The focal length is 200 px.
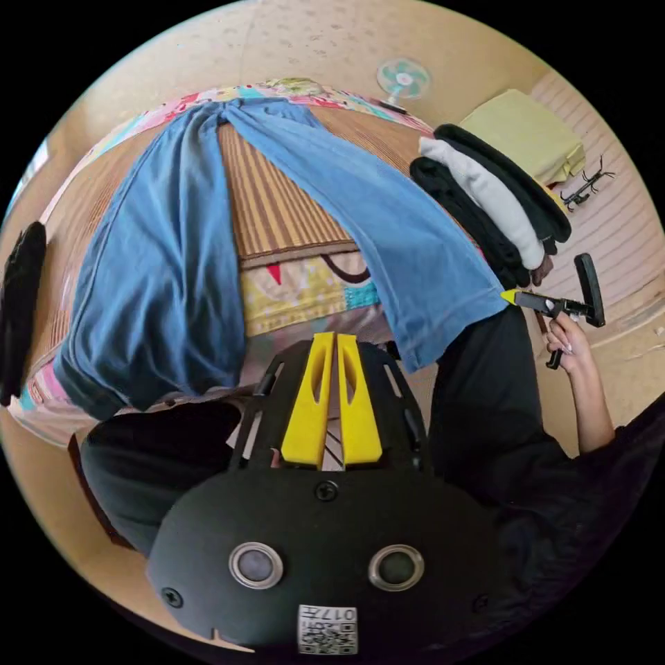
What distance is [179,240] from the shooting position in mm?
166

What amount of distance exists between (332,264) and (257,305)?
4.26 inches

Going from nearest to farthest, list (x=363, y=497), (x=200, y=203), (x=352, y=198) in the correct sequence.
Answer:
1. (x=363, y=497)
2. (x=200, y=203)
3. (x=352, y=198)

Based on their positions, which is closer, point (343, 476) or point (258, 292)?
point (343, 476)

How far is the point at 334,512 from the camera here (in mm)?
41

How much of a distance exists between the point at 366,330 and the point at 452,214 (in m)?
0.355

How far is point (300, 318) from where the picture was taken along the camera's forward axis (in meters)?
0.243

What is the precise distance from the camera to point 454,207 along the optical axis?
33.9 cm

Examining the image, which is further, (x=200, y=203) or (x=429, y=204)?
(x=429, y=204)

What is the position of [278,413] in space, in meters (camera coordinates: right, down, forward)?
(-0.023, 0.030, 0.073)

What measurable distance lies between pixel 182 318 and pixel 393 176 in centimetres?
44.9

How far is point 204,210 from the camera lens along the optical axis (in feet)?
0.612

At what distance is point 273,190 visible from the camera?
24.2 centimetres

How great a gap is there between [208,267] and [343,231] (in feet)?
0.593

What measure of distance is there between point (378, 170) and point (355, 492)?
48.4cm

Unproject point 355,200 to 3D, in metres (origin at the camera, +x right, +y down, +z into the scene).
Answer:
(0.030, -0.222, 0.267)

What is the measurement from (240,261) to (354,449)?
0.720 ft

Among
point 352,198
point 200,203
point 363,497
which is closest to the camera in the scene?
point 363,497

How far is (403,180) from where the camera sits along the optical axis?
31.8cm

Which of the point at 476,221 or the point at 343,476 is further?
the point at 476,221

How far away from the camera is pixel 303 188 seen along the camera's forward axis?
257 mm

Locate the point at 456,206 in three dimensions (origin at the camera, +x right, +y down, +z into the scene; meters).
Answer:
(0.276, -0.302, 0.335)

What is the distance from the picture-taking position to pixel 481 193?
281 mm
